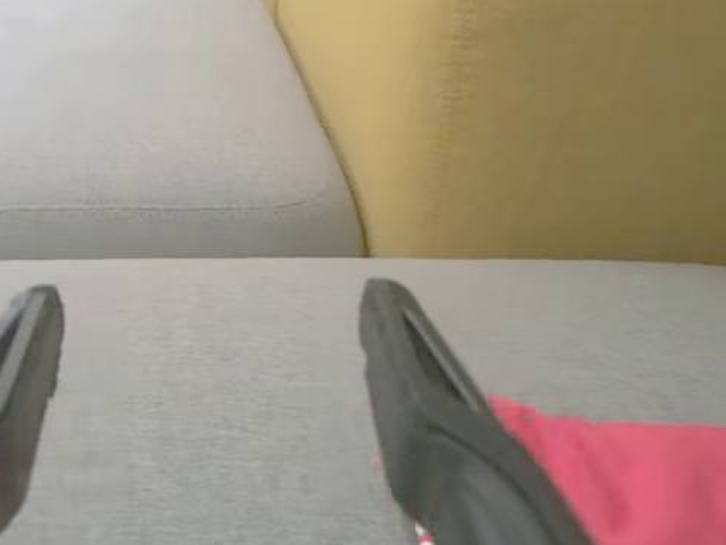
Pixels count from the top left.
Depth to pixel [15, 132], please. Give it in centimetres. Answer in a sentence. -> From where the picture was taken, pixel [15, 132] is about 62.7 centimetres away.
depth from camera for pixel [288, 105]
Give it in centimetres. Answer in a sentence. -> The distance between the lens and pixel [288, 105] is 80.5 centimetres.
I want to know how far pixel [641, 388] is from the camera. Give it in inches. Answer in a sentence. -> The depth of pixel [641, 388] is 14.3 inches.
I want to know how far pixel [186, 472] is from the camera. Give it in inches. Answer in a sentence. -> The range from the camera to pixel [186, 472] is 10.7 inches.
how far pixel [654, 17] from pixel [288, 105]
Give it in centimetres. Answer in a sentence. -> Pixel [654, 17] and pixel [288, 105] are 39.0 centimetres apart.
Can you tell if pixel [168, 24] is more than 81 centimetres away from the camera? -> Yes.
